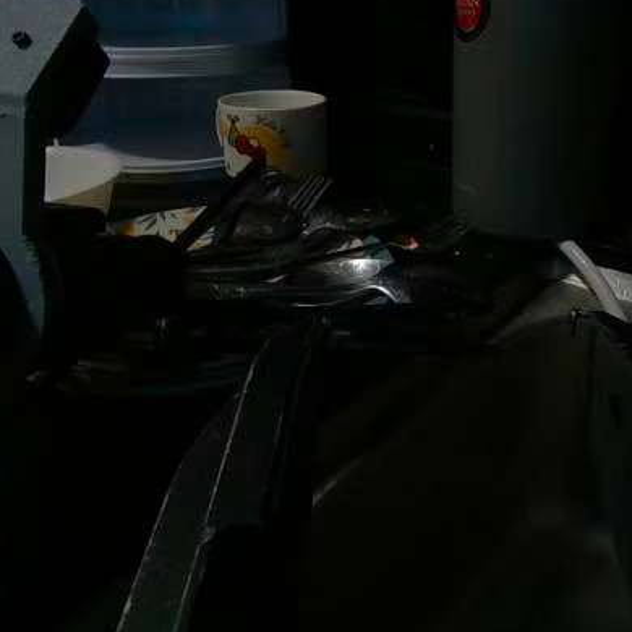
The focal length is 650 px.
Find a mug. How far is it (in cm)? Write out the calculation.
Location: (281, 125)
Edge pixels: (217, 132), (324, 132)
Apparent span = 324 - 217 = 107 px
Actual span ≈ 8.3 cm
Distance from the camera = focal length · actual span / apparent span = 650 · 8.3 / 107 = 50.4 cm
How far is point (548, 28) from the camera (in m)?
0.41
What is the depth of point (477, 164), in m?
0.47
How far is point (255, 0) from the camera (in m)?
0.58
